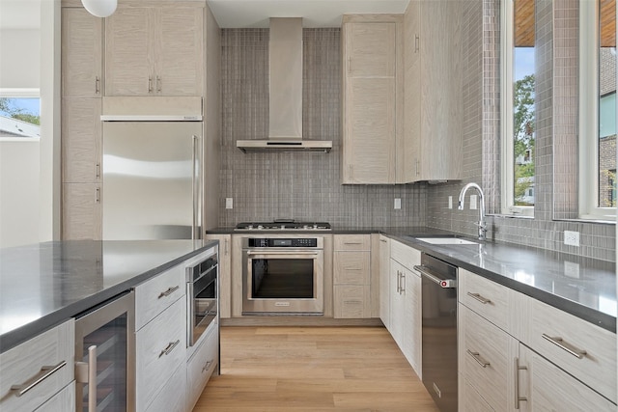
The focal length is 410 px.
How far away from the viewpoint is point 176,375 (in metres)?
1.77

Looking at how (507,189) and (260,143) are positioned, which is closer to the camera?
(507,189)

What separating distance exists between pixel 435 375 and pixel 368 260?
1.61 metres

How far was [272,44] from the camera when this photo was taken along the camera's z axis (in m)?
3.97

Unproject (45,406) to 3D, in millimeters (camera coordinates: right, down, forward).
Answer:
(-533, 407, 837)

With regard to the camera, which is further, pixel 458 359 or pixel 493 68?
pixel 493 68

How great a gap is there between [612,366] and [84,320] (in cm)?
119

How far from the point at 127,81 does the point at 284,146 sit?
4.84ft

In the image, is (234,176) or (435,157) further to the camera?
(234,176)

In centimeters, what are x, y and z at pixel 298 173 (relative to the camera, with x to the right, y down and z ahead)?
(-10, -34, 423)

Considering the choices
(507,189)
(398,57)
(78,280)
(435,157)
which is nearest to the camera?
(78,280)

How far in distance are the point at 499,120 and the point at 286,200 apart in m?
2.15

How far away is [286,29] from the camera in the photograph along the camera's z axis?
396cm

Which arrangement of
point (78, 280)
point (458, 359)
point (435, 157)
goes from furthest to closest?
1. point (435, 157)
2. point (458, 359)
3. point (78, 280)

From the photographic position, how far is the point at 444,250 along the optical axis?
6.88 feet

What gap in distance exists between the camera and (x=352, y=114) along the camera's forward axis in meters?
3.83

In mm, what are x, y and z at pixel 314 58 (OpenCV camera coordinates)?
(54, -1500, 4195)

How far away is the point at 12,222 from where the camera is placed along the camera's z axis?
178 inches

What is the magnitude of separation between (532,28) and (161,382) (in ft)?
9.16

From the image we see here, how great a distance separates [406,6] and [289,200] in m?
2.10

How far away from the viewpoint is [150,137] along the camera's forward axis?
3572mm

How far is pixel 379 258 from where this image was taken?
3.66 m

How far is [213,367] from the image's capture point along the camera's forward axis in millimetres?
2561
